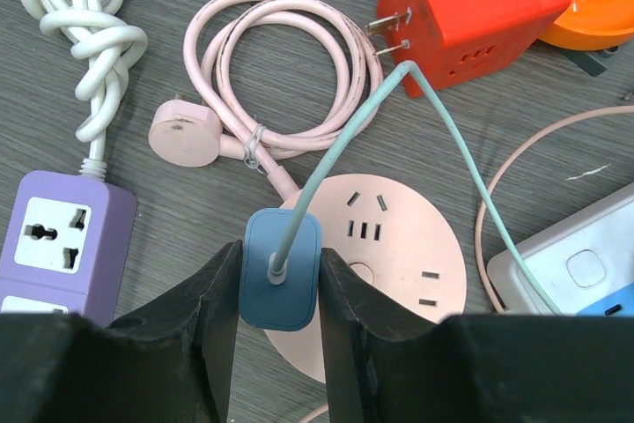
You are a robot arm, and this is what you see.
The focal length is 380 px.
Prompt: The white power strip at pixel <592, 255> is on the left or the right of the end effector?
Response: Right.

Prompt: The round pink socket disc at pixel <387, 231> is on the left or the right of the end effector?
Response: Right.

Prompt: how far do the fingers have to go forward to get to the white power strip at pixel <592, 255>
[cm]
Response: Roughly 1.3 cm.

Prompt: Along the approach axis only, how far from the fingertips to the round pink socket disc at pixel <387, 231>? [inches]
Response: Roughly 1.0 in.

